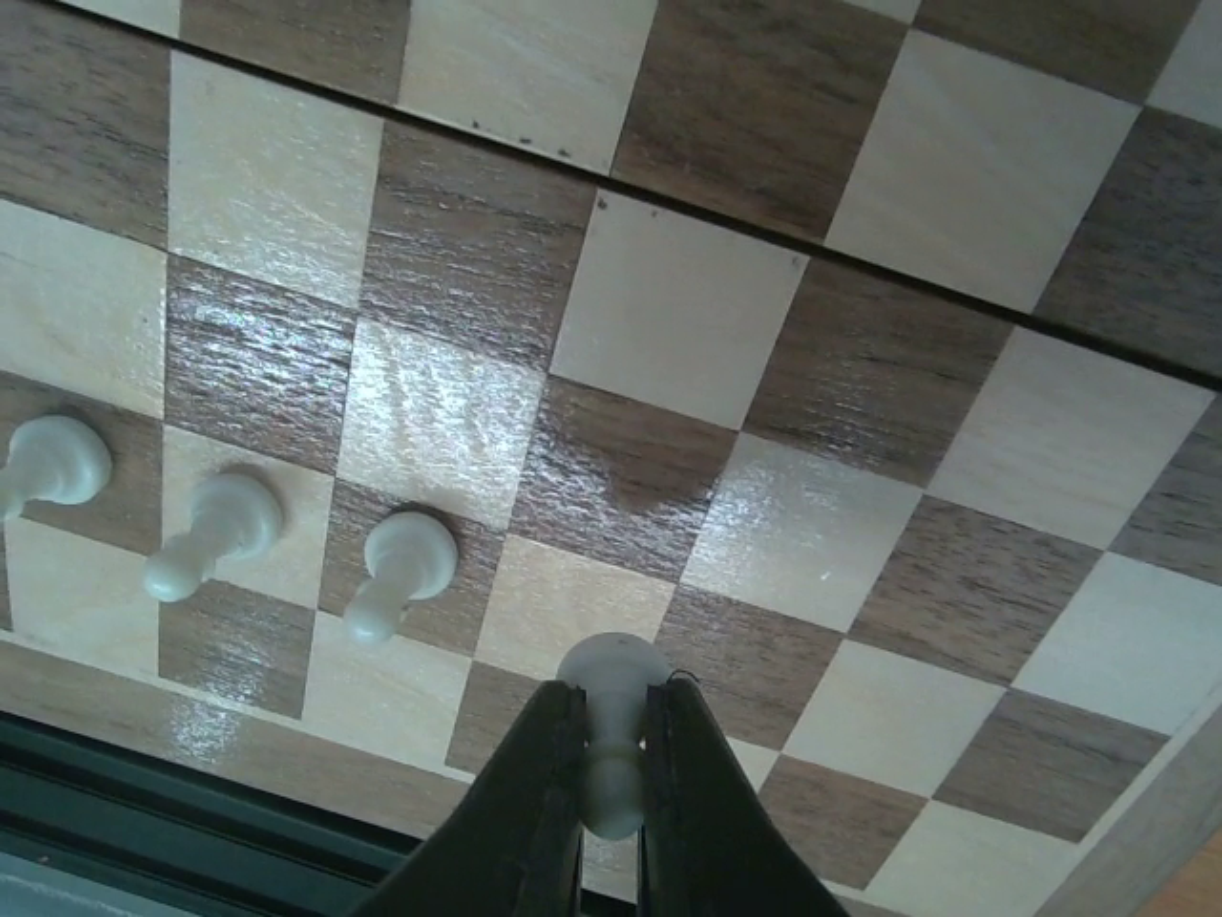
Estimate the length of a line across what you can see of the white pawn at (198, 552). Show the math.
Real size ≈ 2.5 cm
Edges: (154, 597), (264, 486)
Size in the image = sqrt((264 - 154)^2 + (597 - 486)^2) = 156 px
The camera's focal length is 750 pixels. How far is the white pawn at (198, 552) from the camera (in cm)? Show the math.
Distance from the camera = focal length * real size / size in the image = 750 * 2.5 / 156 = 12.0 cm
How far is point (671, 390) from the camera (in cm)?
11.4
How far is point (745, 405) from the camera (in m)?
0.114
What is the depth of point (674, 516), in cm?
12.3
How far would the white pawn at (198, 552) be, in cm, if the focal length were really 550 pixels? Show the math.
Distance from the camera = focal length * real size / size in the image = 550 * 2.5 / 156 = 8.8 cm
